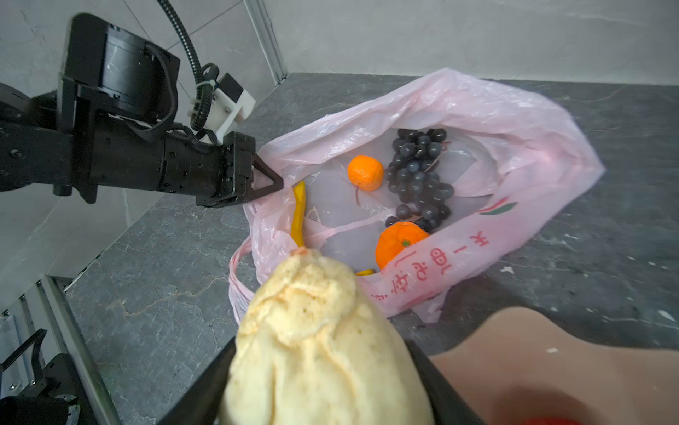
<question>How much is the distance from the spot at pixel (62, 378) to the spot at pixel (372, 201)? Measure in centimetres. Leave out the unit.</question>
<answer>47.3</answer>
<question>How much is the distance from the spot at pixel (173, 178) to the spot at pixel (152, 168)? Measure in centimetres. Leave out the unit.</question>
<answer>1.8</answer>
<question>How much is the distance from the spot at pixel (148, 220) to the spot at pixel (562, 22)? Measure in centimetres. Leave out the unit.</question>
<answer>78.7</answer>
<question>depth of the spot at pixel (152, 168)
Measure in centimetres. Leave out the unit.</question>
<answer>21.5</answer>
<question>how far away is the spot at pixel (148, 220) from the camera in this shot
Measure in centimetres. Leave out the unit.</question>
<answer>48.0</answer>
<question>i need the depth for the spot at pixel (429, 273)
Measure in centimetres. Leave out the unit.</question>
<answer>20.7</answer>
